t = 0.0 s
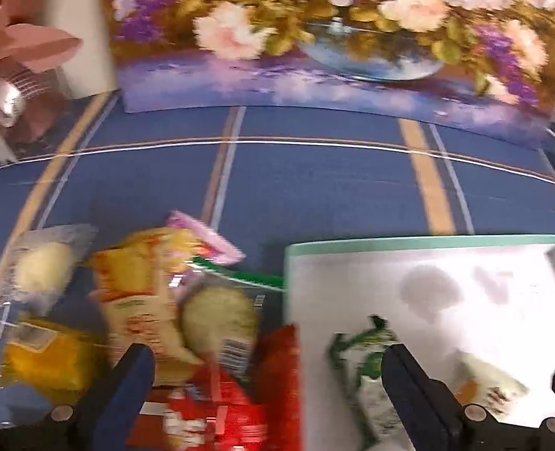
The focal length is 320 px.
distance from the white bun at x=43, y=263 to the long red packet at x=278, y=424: 215 mm
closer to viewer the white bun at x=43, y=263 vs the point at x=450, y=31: The white bun at x=43, y=263
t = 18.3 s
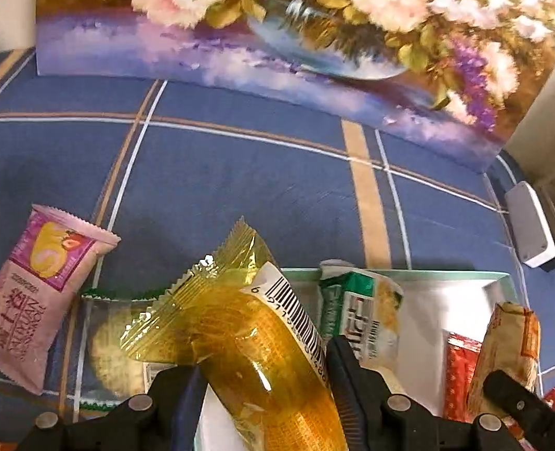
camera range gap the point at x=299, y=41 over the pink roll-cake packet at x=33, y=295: 146 mm
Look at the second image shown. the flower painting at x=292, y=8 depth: 251 mm
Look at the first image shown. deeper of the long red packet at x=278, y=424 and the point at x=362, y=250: The point at x=362, y=250
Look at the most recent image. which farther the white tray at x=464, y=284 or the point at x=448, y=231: The point at x=448, y=231
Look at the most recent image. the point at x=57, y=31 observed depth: 227 mm
